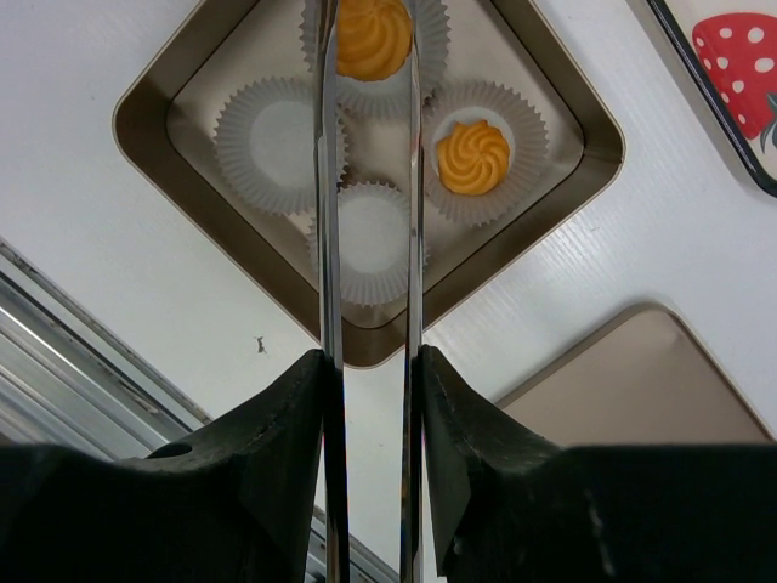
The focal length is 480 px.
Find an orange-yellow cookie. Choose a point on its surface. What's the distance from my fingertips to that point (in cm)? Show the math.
Where the fingertips would meet: at (373, 356), depth ≈ 14.9 cm
Orange-yellow cookie: at (474, 157), depth ≈ 26.4 cm
Forward = object depth − fingertip depth = 26.4 − 14.9 = 11.5 cm
Right of the fingertips ≈ 5.1 cm
Down from the fingertips ≈ -9.5 cm
Distance = √(forward² + right² + down²) = √(11.5² + 5.1² + (-9.5)²) = 15.8 cm
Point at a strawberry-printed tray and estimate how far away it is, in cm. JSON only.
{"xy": [724, 39], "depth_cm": 25.1}
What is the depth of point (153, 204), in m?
0.295
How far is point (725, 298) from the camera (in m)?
0.306
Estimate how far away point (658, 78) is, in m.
0.261
